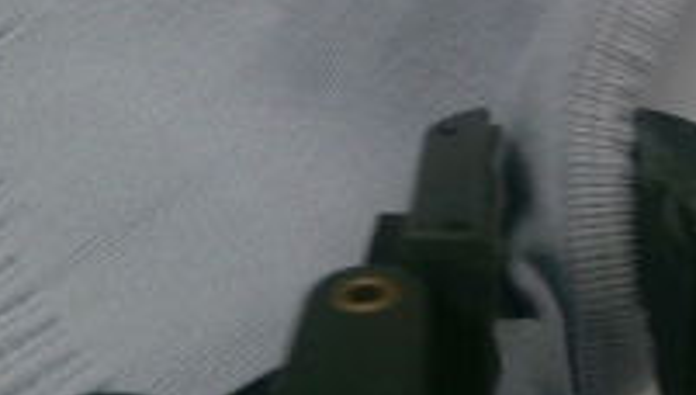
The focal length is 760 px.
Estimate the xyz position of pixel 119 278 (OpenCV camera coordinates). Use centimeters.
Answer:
(-3.2, 1.1, 11.8)

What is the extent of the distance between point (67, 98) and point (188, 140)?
2.7cm

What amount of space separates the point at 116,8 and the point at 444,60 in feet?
0.25

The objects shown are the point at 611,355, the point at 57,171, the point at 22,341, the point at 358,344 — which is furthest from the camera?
the point at 57,171

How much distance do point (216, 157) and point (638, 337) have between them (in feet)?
0.25

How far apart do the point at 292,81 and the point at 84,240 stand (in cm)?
4.5

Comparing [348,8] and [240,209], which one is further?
[348,8]

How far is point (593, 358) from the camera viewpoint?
9.0 cm

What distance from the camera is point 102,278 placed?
0.388ft

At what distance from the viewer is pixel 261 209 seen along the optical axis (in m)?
0.12

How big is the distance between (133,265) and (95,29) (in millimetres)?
65

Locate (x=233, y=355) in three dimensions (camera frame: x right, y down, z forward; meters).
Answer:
(-0.014, 0.020, 0.106)

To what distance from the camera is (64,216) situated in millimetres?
128

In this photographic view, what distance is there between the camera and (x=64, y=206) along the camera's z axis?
0.426 ft

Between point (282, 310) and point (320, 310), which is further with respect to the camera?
point (282, 310)

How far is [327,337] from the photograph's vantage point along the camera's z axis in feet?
0.21

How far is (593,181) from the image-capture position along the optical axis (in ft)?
0.29

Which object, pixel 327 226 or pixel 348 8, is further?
pixel 348 8

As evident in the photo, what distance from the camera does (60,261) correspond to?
0.398 ft

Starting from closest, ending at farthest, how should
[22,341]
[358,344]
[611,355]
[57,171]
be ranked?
[358,344], [611,355], [22,341], [57,171]

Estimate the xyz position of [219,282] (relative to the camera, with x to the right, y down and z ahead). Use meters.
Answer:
(-0.017, 0.012, 0.115)

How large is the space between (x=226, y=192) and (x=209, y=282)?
1.8cm

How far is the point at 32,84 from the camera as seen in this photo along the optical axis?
0.15 metres
